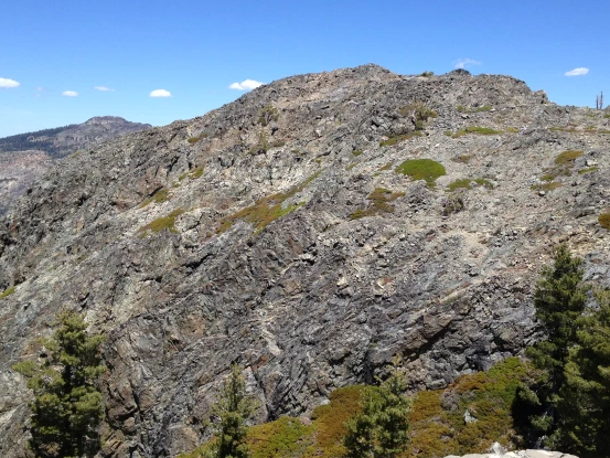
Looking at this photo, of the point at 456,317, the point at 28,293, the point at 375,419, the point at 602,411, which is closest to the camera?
the point at 602,411

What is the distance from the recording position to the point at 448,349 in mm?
40460

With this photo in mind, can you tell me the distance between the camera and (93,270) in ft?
248

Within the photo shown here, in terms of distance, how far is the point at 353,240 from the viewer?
54883 millimetres

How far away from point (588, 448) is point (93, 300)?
6599cm

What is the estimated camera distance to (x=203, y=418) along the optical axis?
49.2 m

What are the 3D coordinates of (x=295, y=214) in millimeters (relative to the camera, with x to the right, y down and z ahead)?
(-1199, -1942, 61995)

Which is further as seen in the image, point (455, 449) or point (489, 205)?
point (489, 205)

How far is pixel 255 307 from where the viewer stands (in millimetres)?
56615

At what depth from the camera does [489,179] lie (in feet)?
195

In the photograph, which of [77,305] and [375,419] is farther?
[77,305]

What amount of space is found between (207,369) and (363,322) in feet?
63.4

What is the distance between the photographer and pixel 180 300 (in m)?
61.2

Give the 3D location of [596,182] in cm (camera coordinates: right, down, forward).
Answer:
(3239, -514, 4837)

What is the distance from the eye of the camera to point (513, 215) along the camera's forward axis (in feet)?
163

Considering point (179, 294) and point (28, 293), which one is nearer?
point (179, 294)

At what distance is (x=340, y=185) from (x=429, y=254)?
19.6m

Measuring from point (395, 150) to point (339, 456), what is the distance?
4954 cm

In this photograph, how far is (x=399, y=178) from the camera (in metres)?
64.0

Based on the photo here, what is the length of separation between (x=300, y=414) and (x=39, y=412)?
71.8ft

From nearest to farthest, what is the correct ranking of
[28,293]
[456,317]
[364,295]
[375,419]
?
[375,419]
[456,317]
[364,295]
[28,293]

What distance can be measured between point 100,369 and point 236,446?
1408 centimetres

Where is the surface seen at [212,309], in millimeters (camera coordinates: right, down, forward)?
(-11523, 10143, 59342)
